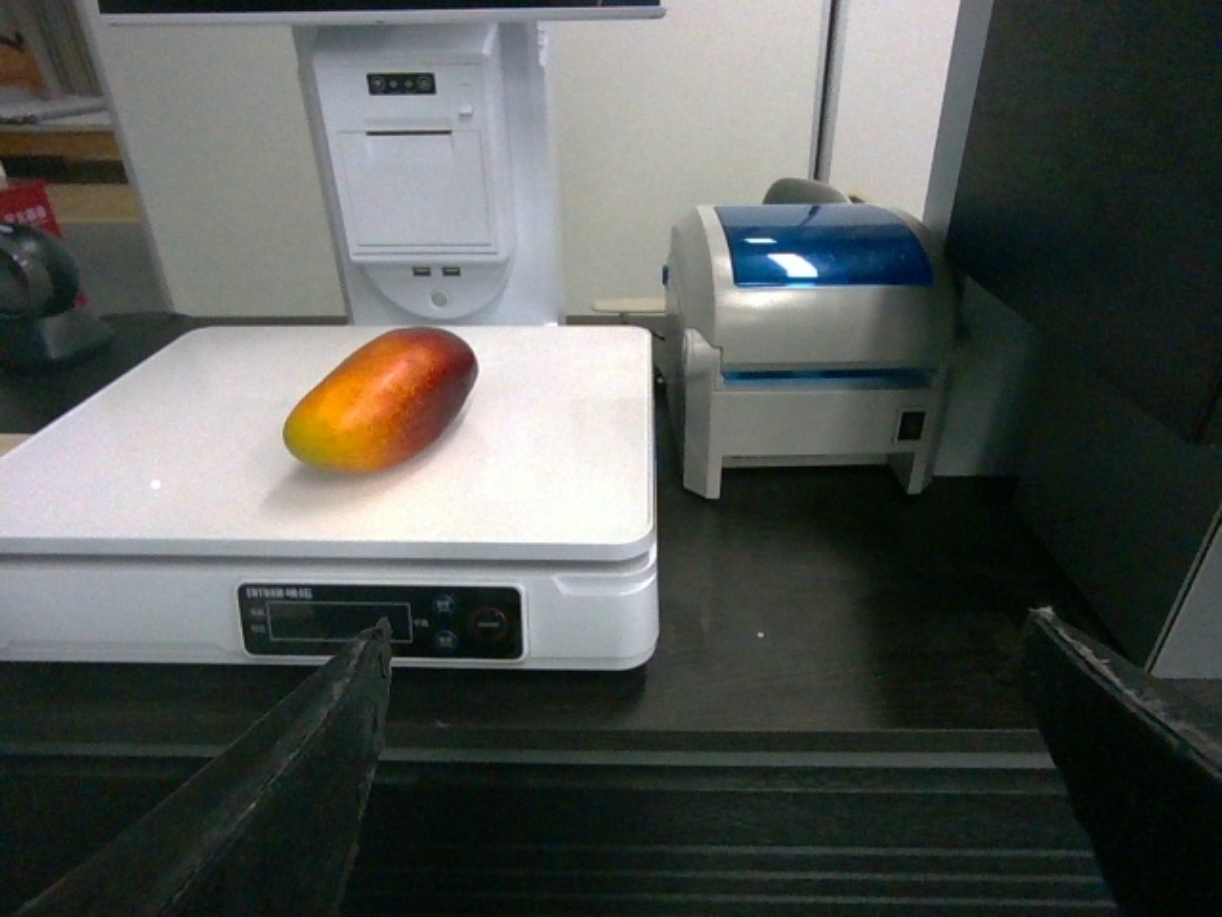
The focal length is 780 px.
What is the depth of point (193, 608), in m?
0.360
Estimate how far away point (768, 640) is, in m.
0.420
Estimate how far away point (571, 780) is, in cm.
38.4
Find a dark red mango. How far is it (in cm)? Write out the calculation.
Location: (384, 400)
Edges: (343, 359), (425, 447)
Size in the image = sqrt((425 - 343)**2 + (447 - 359)**2) = 120 px
Physical size ~ 5.9 cm
Depth = focal length * physical size / size in the image = 780 * 5.9 / 120 = 38.4 cm
